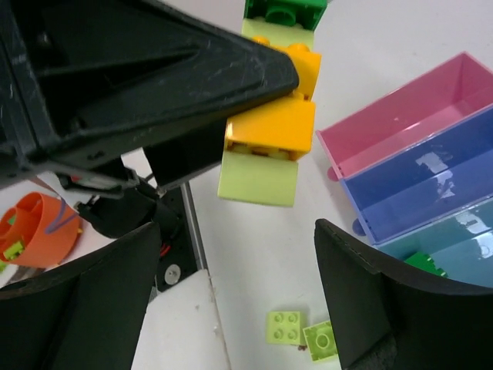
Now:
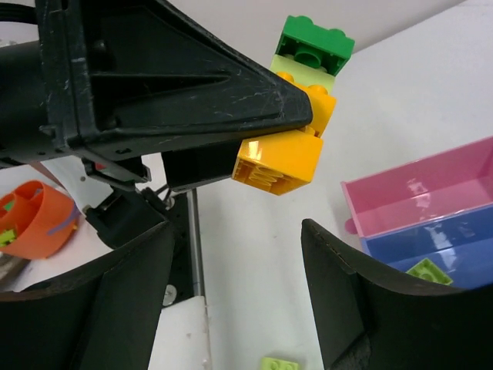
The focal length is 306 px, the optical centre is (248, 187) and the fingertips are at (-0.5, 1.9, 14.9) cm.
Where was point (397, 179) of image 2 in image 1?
[373, 117]
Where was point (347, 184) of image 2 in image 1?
[321, 132]
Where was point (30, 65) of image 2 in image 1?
out of view
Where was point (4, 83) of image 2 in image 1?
out of view
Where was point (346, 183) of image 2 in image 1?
[320, 132]
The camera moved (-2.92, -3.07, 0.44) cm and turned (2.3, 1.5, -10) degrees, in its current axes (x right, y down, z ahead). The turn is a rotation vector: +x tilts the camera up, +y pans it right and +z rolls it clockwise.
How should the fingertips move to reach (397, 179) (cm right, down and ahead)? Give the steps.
Match in image 1: (373, 117)
Lens distortion: small
Corrected for the turn = (373, 117) rotated by (-2.3, -1.5, 10) degrees = (372, 152)
Parallax in y = 152 − 179 = -27 px
Pixels from centre = 152 − 187 = -35 px
Depth = (focal length × move down − pixels from centre × move ahead) ÷ parallax = (306 × (-3.07) − (-35) × 0.44) ÷ (-27) = (-939.42 − (-15.4)) ÷ (-27) = -924.02 ÷ (-27) = 34.2 cm
Right of the camera ≈ 16.9 cm
Down from the camera ≈ -0.8 cm
From the fingertips = (right, down, depth) − fingertips = (16.9, -0.8, 34.2) − (-0.5, 1.9, 14.9) = (17.4, -2.7, 19.3) cm
Between the fingers? no
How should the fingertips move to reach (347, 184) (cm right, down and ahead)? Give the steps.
Match in image 1: (321, 132)
Lens distortion: small
Corrected for the turn = (321, 132) rotated by (-2.3, -1.5, 10) degrees = (320, 157)
Parallax in x = 320 − 347 = -27 px
Pixels from centre = 320 − 248 = 72 px
Depth = (focal length × move right − pixels from centre × move ahead) ÷ parallax = (306 × (-2.92) − 72 × 0.44) ÷ (-27) = (-893.52 − 31.68) ÷ (-27) = -925.2 ÷ (-27) = 34.3 cm
Right of the camera = (x − centre x) × depth ÷ focal length = (347 − 248) × 34.3 ÷ 306 = 11.1 cm
Down from the camera = (y − centre y) × depth ÷ focal length = (184 − 187) × 34.3 ÷ 306 = -0.3 cm
From the fingertips = (right, down, depth) − fingertips = (11.1, -0.3, 34.3) − (-0.5, 1.9, 14.9) = (11.6, -2.2, 19.4) cm
Between the fingers? no
